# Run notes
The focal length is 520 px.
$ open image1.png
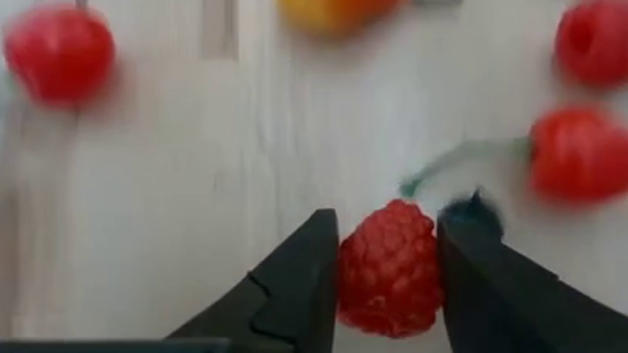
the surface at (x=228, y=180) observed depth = 5.0 inches
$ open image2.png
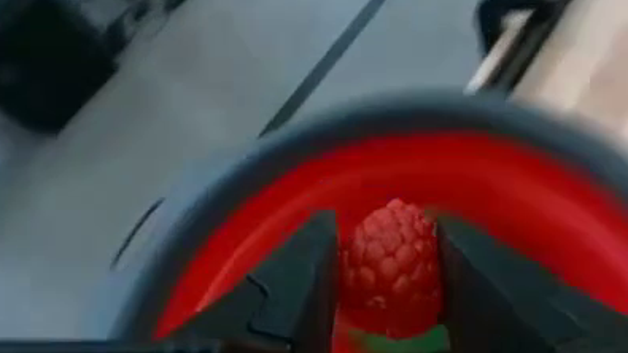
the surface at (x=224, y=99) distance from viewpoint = 79.7 inches
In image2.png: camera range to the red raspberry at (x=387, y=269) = 3.6 inches
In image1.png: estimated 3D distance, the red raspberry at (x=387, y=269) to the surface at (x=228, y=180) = 2.0 inches
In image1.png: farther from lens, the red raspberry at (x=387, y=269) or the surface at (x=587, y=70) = the surface at (x=587, y=70)
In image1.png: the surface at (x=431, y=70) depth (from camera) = 5.1 inches
